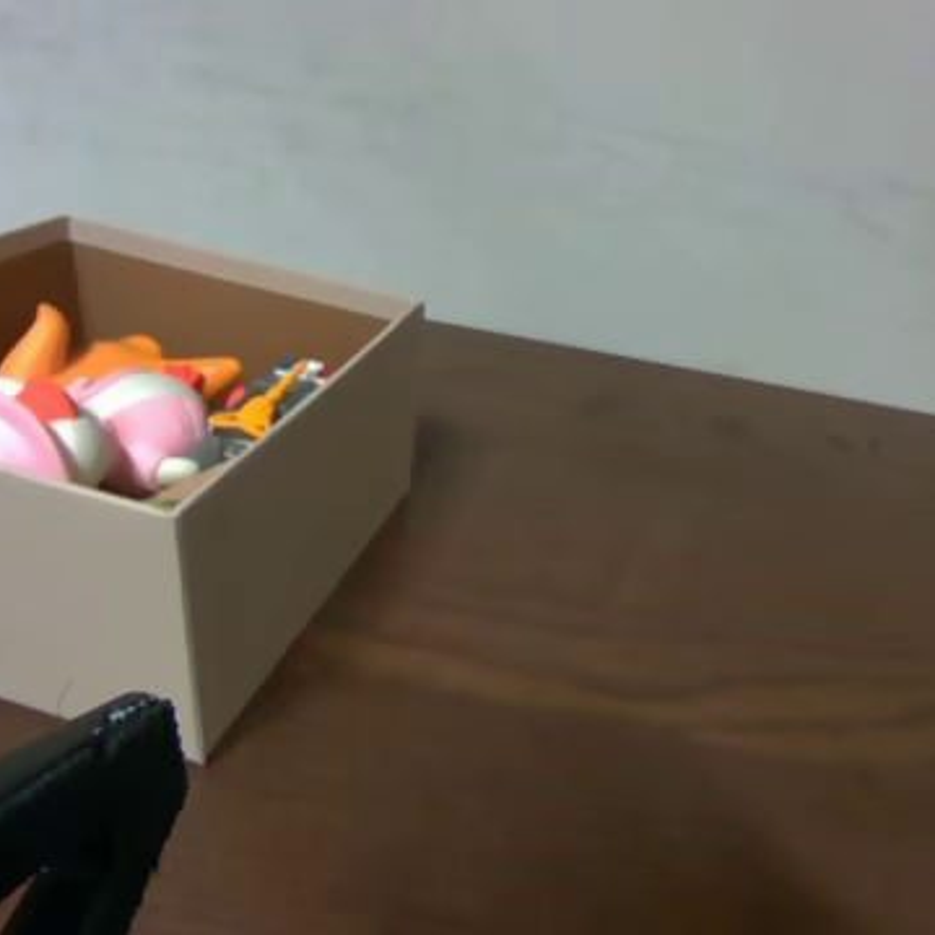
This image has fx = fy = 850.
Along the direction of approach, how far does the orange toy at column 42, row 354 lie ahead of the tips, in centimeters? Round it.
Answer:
Around 25 cm.
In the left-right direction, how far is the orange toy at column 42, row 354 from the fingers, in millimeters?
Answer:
Left by 213 mm.
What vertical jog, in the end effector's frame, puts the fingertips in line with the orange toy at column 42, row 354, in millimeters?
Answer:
Down by 29 mm.
